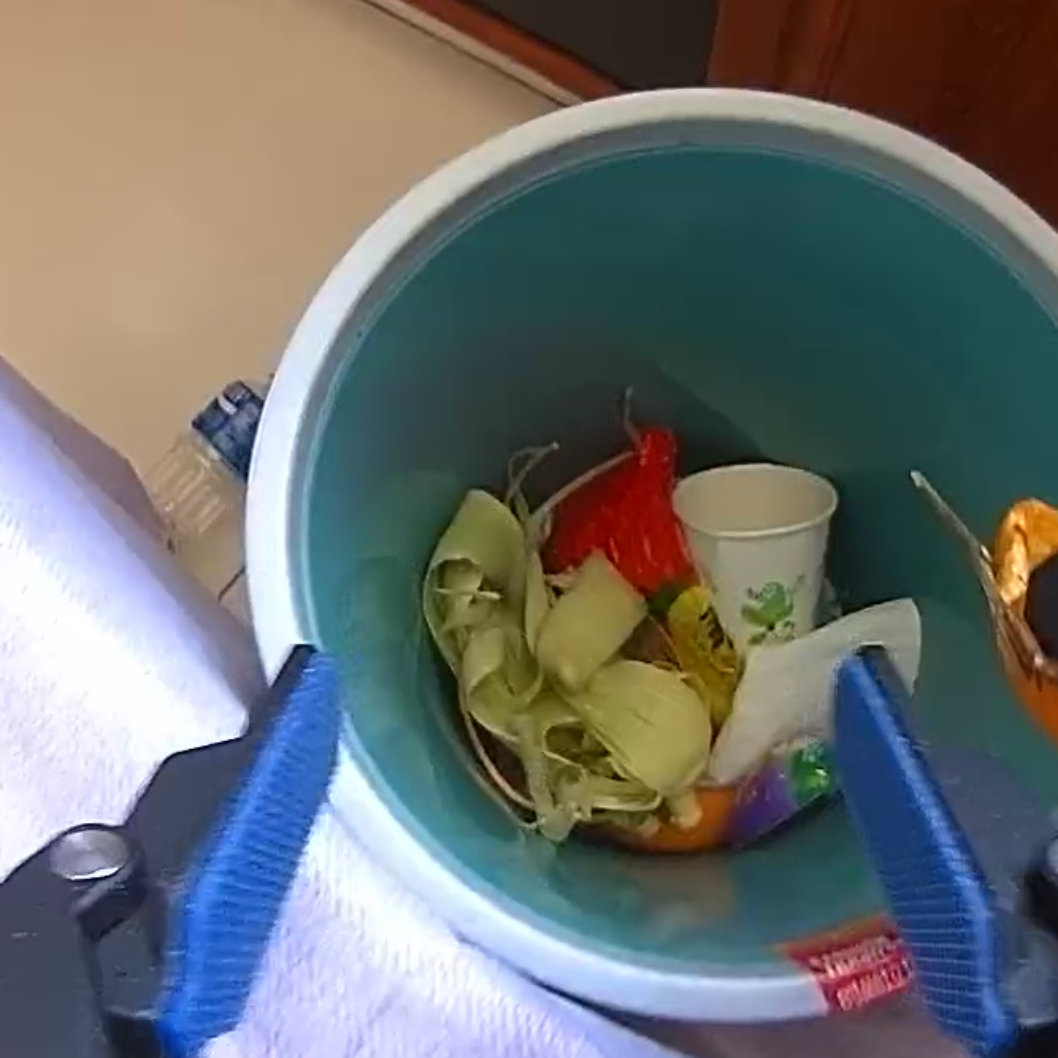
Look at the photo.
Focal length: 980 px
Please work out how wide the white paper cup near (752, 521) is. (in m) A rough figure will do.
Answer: 0.05 metres.
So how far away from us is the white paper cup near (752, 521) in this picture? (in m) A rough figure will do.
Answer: 0.39 metres.
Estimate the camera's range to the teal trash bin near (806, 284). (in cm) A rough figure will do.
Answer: 31 centimetres.
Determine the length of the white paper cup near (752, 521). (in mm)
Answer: 76 millimetres.
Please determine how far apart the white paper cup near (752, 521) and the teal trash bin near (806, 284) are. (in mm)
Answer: 112 millimetres.
